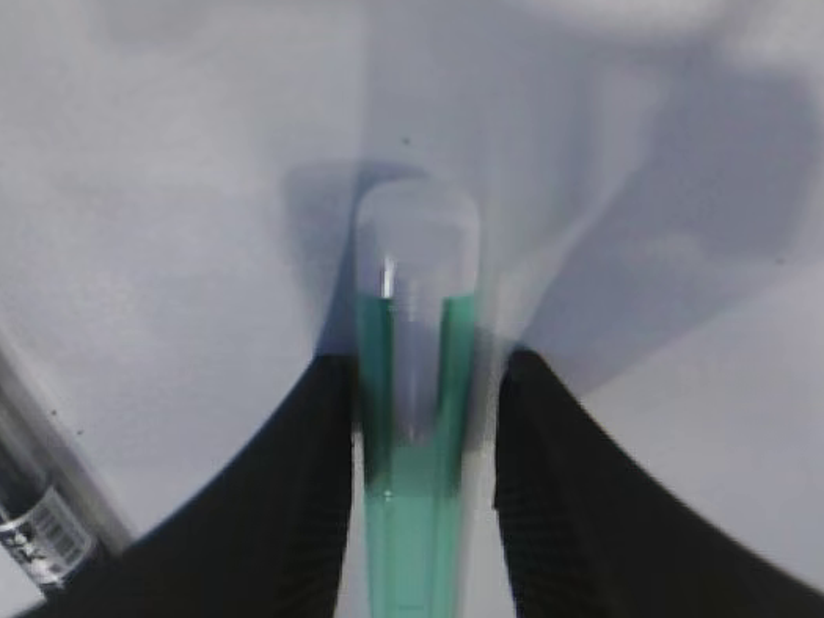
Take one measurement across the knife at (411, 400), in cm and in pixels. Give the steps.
Physical span ≈ 1.6 cm
Edge pixels: (360, 400), (473, 400)
Apparent span = 473 − 360 = 113 px
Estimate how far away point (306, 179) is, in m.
0.100
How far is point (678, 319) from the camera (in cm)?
11.3
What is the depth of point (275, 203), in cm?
10.2
